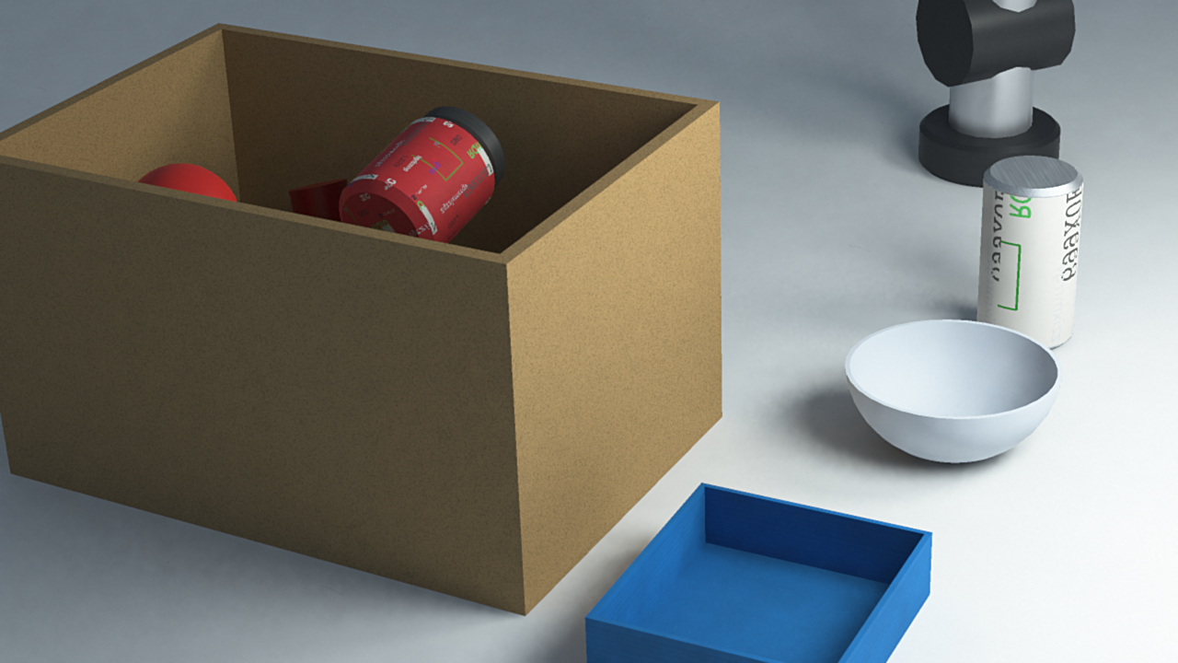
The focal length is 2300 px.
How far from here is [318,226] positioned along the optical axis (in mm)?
1258

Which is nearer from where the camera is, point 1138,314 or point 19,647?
point 19,647

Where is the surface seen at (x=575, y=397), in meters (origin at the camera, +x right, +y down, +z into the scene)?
(-0.008, 0.037, 1.308)

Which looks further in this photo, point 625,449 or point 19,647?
point 625,449

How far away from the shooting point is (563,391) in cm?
129.3

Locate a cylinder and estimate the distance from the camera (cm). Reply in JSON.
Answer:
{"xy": [318, 199], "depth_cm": 146.3}

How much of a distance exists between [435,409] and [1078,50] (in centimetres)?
104.0

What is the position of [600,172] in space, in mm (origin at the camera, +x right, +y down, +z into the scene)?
(7, -101, 1461)

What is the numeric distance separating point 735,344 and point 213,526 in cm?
40.2

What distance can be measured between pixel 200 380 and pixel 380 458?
0.13 m

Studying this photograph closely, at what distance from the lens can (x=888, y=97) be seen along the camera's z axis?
2020 mm

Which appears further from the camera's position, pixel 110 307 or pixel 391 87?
pixel 391 87

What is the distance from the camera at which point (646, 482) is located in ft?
4.65

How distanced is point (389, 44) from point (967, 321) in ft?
2.81

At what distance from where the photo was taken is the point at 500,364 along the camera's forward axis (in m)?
1.24

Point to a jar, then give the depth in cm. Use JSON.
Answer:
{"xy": [427, 178], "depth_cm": 138.6}

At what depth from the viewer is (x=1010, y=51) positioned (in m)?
1.79

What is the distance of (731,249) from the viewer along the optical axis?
1.74m

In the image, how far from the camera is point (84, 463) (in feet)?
4.70
